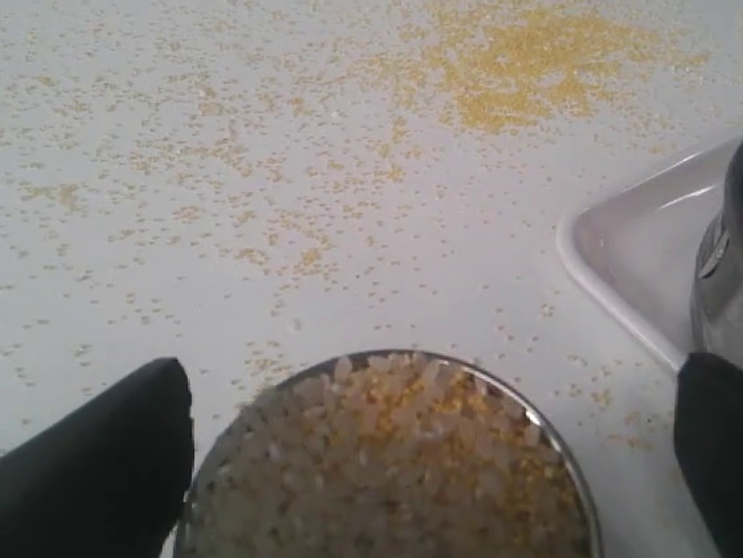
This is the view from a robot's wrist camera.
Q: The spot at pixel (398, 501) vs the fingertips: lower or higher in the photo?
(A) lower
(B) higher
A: A
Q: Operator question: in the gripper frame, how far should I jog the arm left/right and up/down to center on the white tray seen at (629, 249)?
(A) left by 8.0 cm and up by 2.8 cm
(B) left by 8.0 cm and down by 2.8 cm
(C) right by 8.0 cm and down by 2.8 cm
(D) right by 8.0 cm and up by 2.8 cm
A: C
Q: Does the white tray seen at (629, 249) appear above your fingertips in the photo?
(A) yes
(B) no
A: A
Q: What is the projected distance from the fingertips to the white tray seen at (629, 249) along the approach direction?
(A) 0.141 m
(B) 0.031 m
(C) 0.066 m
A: A
